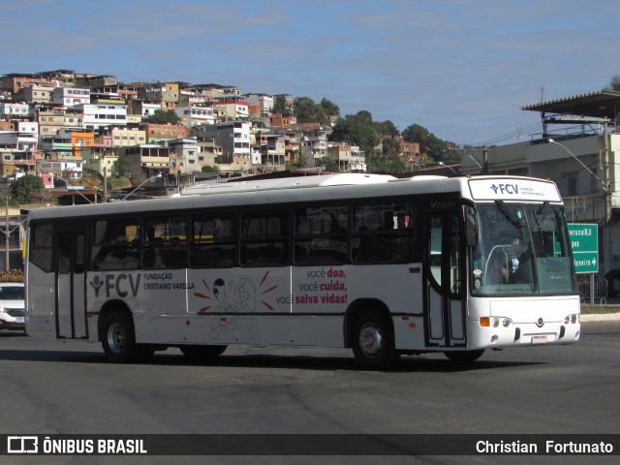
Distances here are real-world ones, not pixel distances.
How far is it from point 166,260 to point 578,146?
35.5 m

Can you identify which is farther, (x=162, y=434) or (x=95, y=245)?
(x=95, y=245)

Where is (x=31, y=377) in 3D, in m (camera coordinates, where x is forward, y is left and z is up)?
(16.38, 4.87, -2.53)

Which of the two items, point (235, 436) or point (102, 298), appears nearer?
point (235, 436)

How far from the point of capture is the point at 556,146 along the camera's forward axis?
166ft

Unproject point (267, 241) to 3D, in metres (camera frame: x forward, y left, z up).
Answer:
(16.72, 0.75, -0.16)

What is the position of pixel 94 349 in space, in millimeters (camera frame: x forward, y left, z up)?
(24719, 5690, -3081)

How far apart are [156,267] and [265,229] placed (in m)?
2.87

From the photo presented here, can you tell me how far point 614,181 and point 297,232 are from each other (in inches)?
1366

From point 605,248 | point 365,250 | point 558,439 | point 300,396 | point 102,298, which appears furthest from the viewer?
point 605,248

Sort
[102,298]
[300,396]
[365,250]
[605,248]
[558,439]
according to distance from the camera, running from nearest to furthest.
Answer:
[558,439] → [300,396] → [365,250] → [102,298] → [605,248]

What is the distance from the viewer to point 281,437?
31.3 feet

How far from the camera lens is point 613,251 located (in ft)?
156

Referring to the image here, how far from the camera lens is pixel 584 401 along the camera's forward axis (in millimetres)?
11094

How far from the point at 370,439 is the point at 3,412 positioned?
536 cm

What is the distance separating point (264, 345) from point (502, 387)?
5201mm

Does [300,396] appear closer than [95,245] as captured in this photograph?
Yes

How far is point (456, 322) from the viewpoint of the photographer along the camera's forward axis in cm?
1408

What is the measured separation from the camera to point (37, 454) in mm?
9312

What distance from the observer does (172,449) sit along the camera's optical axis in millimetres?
9164

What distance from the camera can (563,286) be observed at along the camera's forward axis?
48.4ft

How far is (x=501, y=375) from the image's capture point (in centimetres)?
1402

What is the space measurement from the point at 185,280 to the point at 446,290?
18.9 feet
